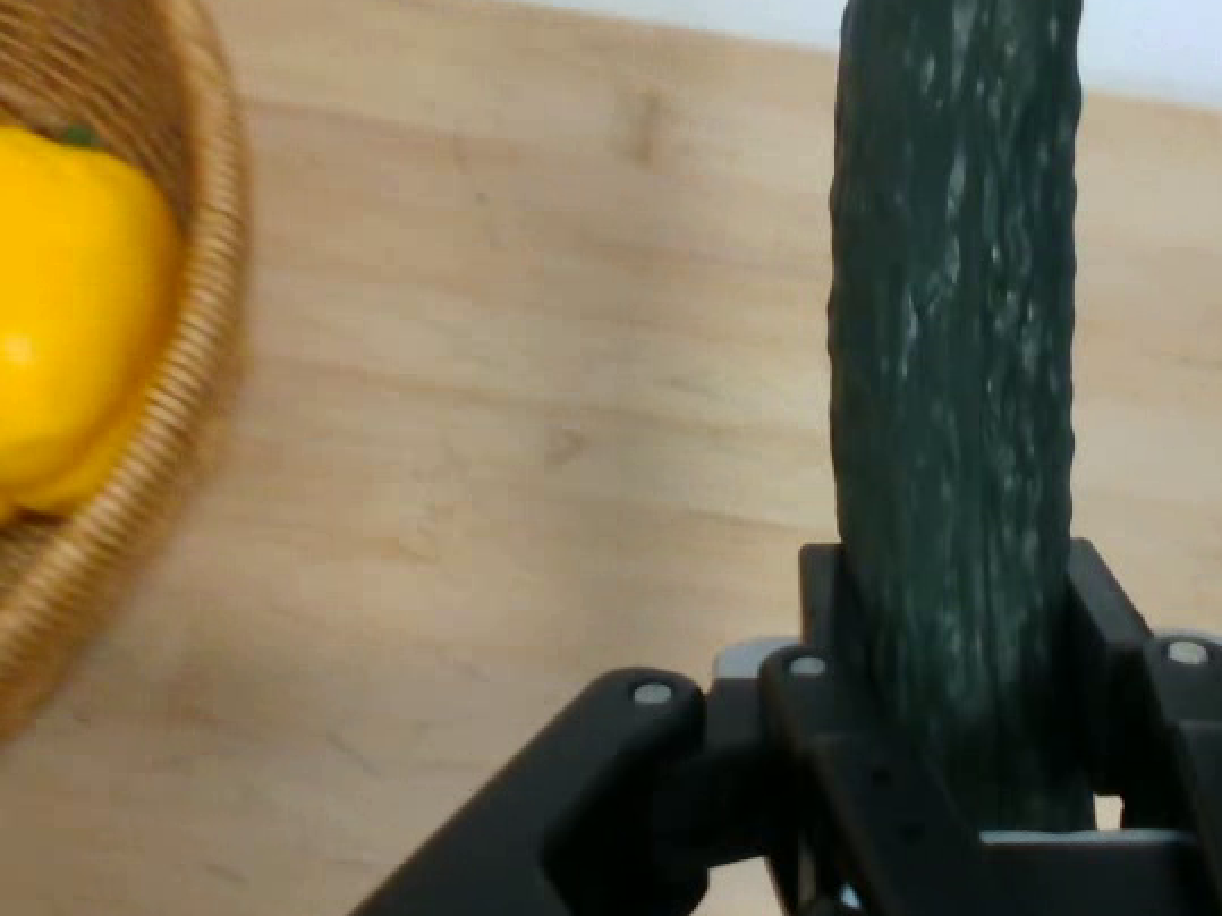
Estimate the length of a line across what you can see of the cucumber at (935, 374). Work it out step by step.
Physical span ≈ 3.1 cm
Edges: (831, 375), (1071, 374)
Span in the image = √((1071 - 831)² + (375 - 374)²) = 240 px
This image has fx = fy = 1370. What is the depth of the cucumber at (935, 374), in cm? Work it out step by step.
Depth = focal length · physical span / span in the image = 1370 · 3.1 / 240 = 17.7 cm
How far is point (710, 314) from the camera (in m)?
0.369
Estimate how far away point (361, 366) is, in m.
0.361
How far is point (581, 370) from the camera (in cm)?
36.2
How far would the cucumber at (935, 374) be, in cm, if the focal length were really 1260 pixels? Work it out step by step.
Depth = focal length · physical span / span in the image = 1260 · 3.1 / 240 = 16.3 cm
